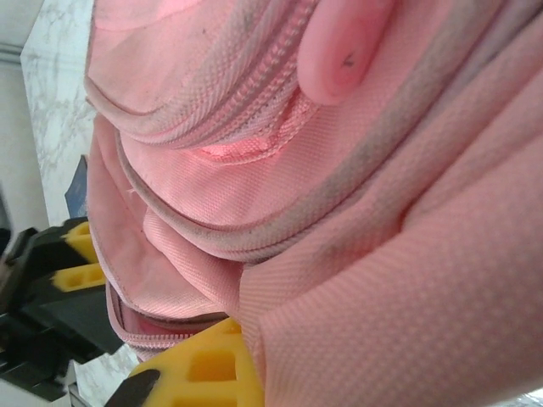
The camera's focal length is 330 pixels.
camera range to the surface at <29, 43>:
61.1 cm
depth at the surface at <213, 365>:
6.9 cm
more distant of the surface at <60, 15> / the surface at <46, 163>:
the surface at <46, 163>
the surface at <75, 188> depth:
49.5 cm
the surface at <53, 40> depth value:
52.1 cm
